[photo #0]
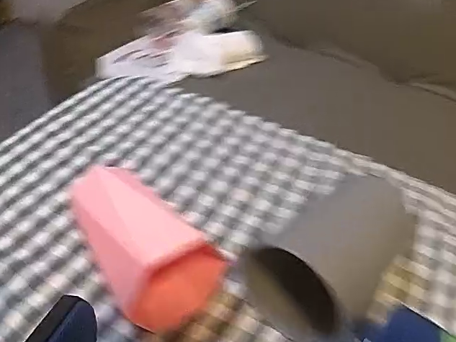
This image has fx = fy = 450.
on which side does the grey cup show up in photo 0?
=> right
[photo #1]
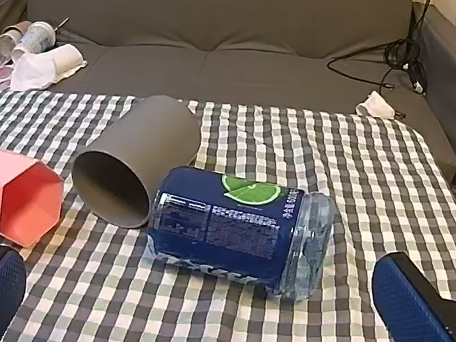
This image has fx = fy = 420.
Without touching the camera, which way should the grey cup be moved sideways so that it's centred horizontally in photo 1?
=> right
